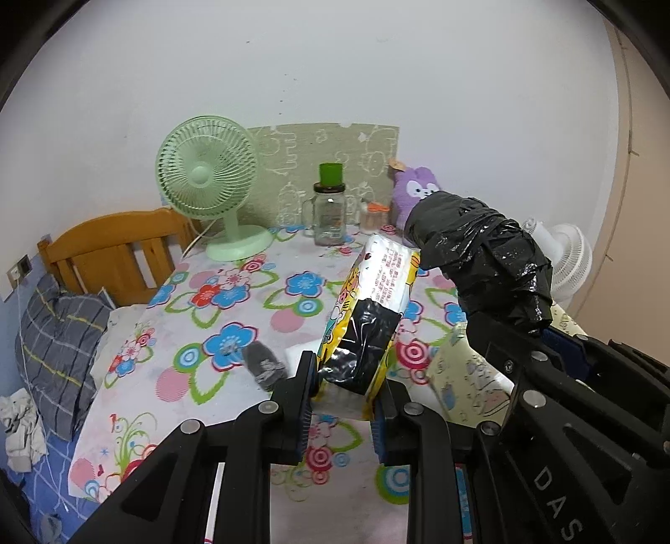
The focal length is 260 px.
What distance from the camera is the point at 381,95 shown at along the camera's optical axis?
1.660 feet

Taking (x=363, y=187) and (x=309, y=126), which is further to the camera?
(x=363, y=187)

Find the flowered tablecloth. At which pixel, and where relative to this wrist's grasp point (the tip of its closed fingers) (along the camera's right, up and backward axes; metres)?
(251,301), offset (-0.148, 0.019, -0.299)

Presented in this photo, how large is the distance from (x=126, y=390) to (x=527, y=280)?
0.447m

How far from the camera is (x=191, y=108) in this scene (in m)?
0.467

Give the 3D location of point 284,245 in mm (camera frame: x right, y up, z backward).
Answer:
(-127, 113, -605)

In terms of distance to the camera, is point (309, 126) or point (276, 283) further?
point (309, 126)

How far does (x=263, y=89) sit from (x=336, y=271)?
50.2 centimetres

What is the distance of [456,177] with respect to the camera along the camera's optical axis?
643mm

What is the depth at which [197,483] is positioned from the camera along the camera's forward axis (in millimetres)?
46

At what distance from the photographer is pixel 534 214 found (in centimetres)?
70.5

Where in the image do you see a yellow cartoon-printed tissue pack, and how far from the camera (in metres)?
(369, 318), 0.094 metres

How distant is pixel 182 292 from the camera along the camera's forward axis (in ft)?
1.471

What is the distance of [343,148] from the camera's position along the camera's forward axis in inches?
23.28

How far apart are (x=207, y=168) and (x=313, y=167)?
309mm

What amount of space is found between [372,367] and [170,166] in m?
0.506

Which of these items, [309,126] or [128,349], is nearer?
[128,349]

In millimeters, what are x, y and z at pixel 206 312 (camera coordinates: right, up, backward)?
(-225, -35, -403)

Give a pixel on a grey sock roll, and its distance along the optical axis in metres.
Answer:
[264,367], 0.267 metres

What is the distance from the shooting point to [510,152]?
58.3 cm
